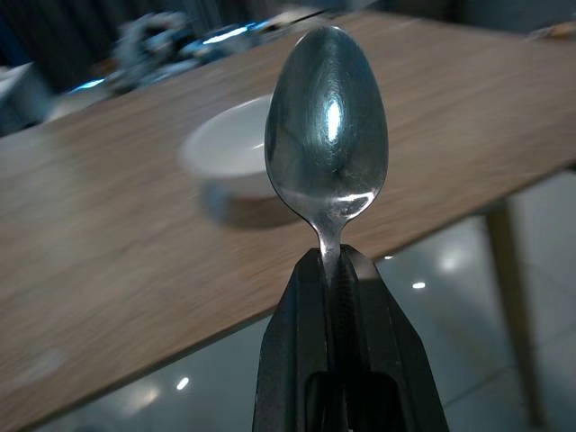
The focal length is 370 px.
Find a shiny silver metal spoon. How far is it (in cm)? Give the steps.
Position in the image: (327, 134)
Endpoints: (265, 156), (387, 156)
Apparent size = 387 - 265 = 122 px
Physical size: about 4.1 cm
Depth = focal length * physical size / apparent size = 370 * 4.1 / 122 = 12.4 cm
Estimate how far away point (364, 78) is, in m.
0.12
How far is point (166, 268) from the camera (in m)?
0.28
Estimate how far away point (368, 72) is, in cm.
12.5
